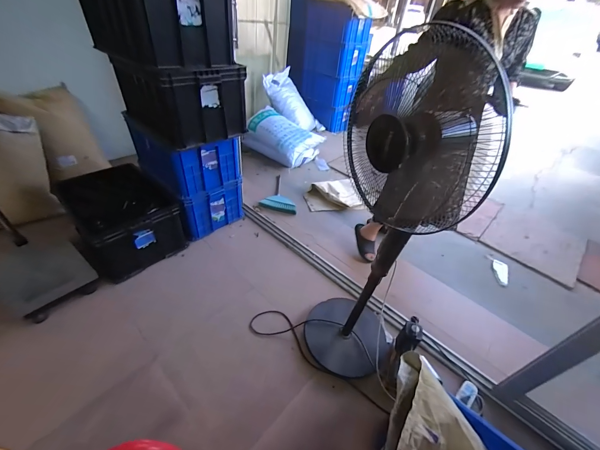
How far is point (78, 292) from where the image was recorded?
1143mm

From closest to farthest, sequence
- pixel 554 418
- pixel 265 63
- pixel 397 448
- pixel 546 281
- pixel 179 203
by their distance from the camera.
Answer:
pixel 397 448 → pixel 554 418 → pixel 179 203 → pixel 546 281 → pixel 265 63

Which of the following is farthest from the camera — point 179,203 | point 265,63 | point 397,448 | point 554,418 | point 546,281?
point 265,63

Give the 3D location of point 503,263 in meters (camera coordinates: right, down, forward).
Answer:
(1.246, 0.233, 1.596)

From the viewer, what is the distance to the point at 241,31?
2.018 m

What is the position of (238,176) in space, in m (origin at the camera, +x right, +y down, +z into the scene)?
(-0.356, -0.282, 1.502)

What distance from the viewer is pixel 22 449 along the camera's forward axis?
31.43 inches

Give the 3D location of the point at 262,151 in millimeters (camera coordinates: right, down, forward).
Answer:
(-336, -651, 2291)

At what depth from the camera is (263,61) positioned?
2.280 m

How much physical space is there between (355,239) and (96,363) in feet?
4.398

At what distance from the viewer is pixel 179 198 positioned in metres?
1.294

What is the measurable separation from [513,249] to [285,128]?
6.100ft

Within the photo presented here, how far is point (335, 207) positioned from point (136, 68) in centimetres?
132.6

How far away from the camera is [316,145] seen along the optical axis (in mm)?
2270

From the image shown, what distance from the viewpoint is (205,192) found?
4.555 ft

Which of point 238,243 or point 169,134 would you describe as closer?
point 169,134

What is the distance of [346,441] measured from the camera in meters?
0.843

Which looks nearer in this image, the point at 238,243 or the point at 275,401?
the point at 275,401

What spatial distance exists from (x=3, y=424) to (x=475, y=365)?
1.701 metres

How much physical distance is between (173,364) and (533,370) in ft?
4.452

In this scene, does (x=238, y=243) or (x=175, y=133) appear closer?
(x=175, y=133)

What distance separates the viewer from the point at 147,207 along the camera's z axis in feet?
4.047

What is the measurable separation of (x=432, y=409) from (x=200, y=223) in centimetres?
129.4
